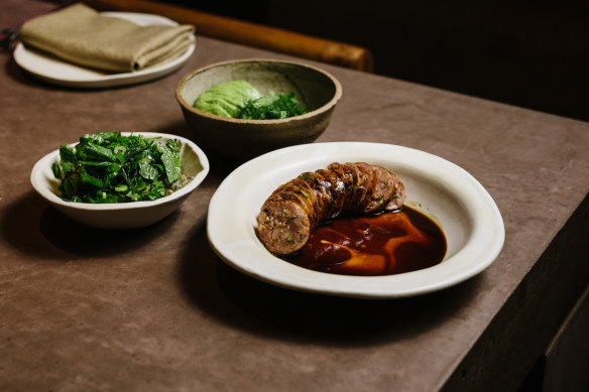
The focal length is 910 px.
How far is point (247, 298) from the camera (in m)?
0.730
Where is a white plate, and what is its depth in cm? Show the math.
Location: (423, 194)
Edges: (209, 213), (501, 223)
Apparent size = sqrt((501 - 209)^2 + (223 - 213)^2) = 292 px
Real size: about 24.6 cm
Depth = focal length * real size / apparent size = 910 * 24.6 / 292 = 76.7 cm
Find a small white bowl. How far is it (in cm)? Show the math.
Location: (123, 209)
Edges: (44, 199), (204, 178)
Apparent size = sqrt((204 - 44)^2 + (199 - 178)^2) = 161 px
Real size: about 13.5 cm
Depth = focal length * real size / apparent size = 910 * 13.5 / 161 = 76.3 cm
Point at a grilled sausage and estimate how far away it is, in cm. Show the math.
Location: (325, 202)
Edges: (258, 227), (395, 175)
Apparent size = sqrt((395 - 258)^2 + (227 - 175)^2) = 147 px
Real size: about 12.4 cm
Depth = focal length * real size / apparent size = 910 * 12.4 / 147 = 76.8 cm
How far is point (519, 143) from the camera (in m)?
0.976
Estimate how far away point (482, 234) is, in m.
0.733
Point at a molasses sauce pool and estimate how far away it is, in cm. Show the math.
Location: (373, 244)
Edges: (282, 258), (444, 238)
Apparent size = sqrt((444 - 282)^2 + (258 - 238)^2) = 163 px
Real size: about 13.6 cm
Depth = focal length * real size / apparent size = 910 * 13.6 / 163 = 75.9 cm
